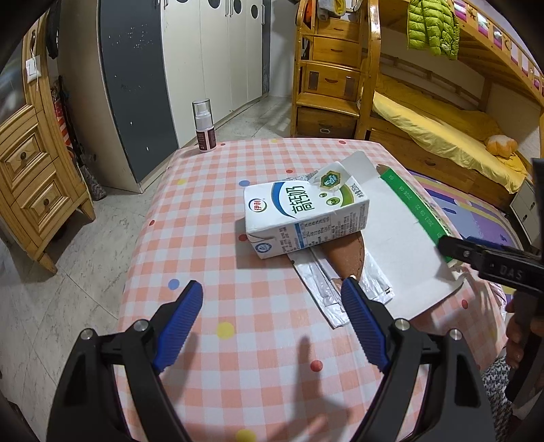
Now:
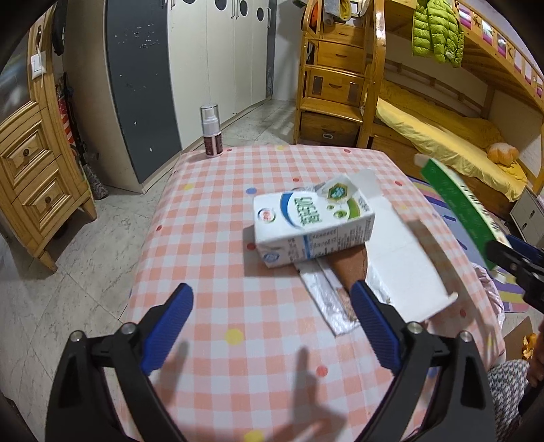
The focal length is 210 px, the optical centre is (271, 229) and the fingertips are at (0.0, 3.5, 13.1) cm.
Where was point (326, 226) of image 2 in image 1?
[319, 214]
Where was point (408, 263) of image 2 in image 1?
[407, 251]
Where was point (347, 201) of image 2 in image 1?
[340, 188]
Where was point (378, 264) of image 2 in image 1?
[375, 253]
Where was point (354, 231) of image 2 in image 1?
[348, 219]
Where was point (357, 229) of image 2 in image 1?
[352, 216]
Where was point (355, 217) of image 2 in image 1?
[349, 203]
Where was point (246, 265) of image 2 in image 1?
[238, 257]
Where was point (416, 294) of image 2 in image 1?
[417, 283]
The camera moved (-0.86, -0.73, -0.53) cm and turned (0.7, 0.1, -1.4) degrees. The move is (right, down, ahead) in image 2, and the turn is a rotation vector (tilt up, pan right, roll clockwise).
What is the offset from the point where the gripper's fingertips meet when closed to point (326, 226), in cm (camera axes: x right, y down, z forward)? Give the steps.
Same point in image 1: (319, 214)
Lens distortion: small
Without the rotation = (319, 214) rotated by (-0.7, -0.1, 1.4) degrees = (319, 218)
Shift in y = 218 - 226 = -8 px, too small to triangulate
Estimated depth ~ 16.9 cm
Right of the camera ~ 4.6 cm
Down from the camera ~ -0.3 cm
Offset = (right, down, depth) - fingertips = (4.6, -0.3, 16.9) - (0.0, 3.5, 13.1) = (4.6, -3.8, 3.8) cm
Between the fingers? no
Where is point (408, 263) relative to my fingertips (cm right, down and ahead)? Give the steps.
Same point in image 1: (407, 251)
Lens distortion: too large to triangulate
Estimated depth ~ 19.2 cm
Right of the camera ~ 15.0 cm
Down from the camera ~ 3.7 cm
Offset = (right, down, depth) - fingertips = (15.0, 3.7, 19.2) - (0.0, 3.5, 13.1) = (15.0, 0.2, 6.1) cm
Between the fingers? no
